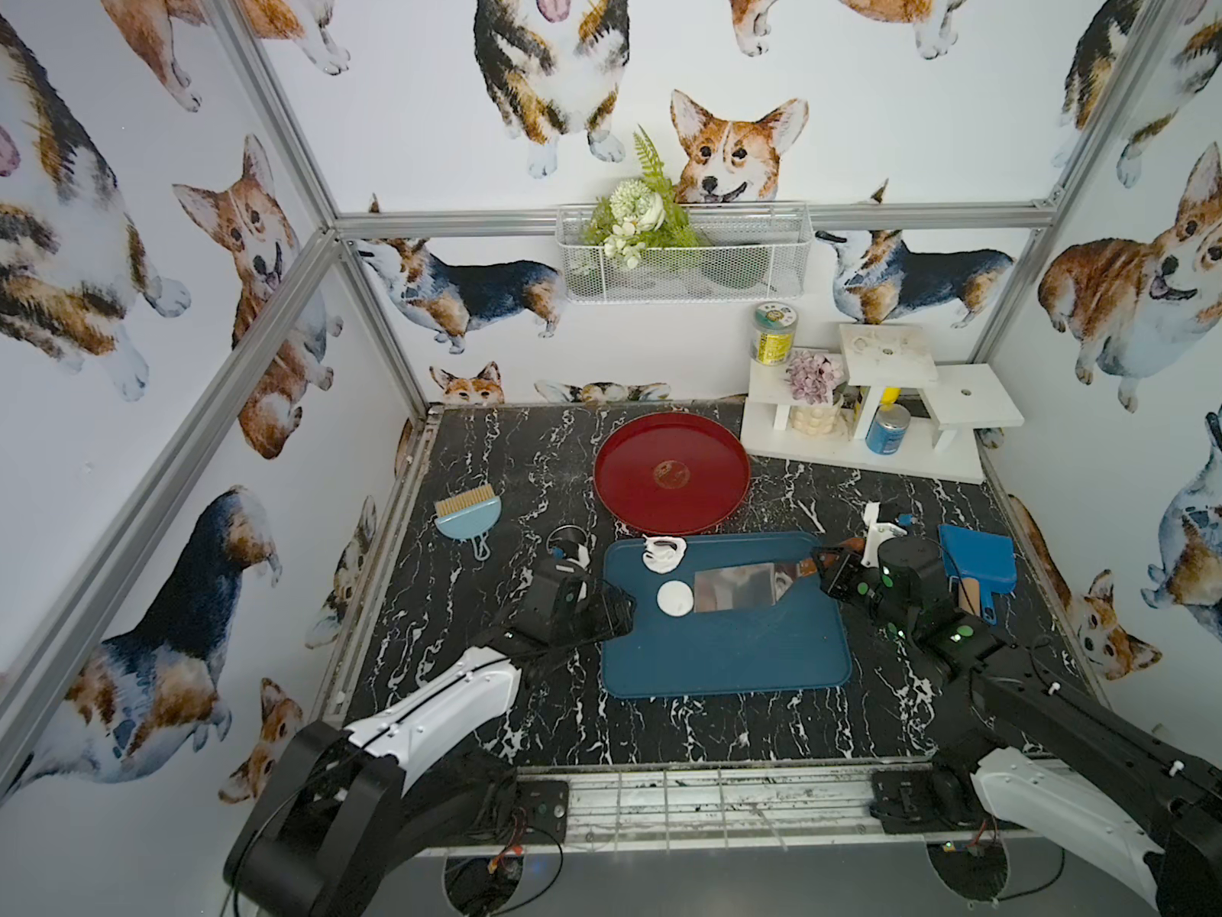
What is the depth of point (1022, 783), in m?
0.599
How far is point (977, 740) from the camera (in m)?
0.683
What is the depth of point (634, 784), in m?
0.786
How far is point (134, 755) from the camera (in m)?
0.582
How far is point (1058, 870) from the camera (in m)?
0.711
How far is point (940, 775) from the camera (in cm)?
67.6
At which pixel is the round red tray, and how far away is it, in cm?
(671, 472), 111.9 cm
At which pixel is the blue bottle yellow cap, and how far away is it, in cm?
(887, 429), 108.0 cm
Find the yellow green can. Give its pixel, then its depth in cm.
(774, 325), 102.5 cm
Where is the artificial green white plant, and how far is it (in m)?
(637, 214), 0.807 m
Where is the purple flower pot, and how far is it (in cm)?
(817, 380), 96.7 cm
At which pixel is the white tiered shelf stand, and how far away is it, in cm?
(884, 402), 108.9 cm
